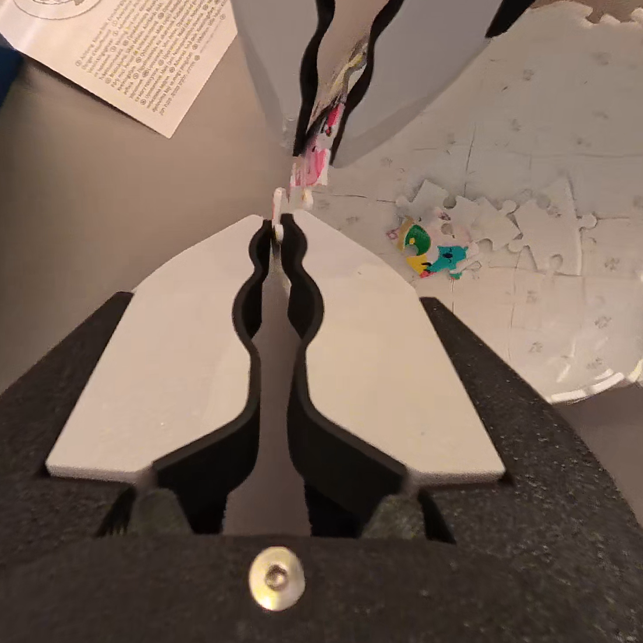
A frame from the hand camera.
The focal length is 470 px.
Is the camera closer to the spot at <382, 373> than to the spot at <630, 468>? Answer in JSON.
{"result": true}
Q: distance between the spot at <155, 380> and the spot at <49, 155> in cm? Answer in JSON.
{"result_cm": 18}
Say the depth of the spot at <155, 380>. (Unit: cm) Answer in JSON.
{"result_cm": 8}
